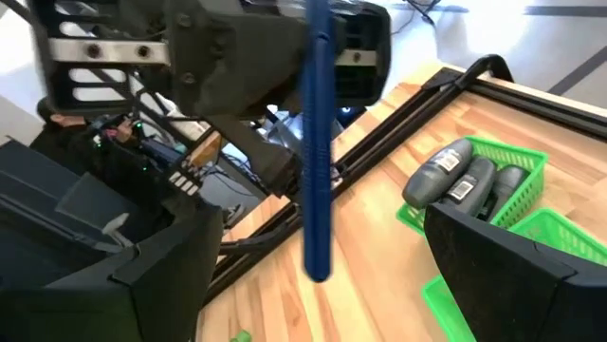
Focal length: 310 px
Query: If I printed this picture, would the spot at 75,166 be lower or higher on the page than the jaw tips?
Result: Higher.
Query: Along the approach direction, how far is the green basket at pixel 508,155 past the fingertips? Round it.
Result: Roughly 26 cm.
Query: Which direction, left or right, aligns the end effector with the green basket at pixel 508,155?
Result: Right.
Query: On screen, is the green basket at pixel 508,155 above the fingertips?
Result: Yes.
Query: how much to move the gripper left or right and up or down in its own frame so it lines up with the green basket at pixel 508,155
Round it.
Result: Right by 24 cm, down by 6 cm.
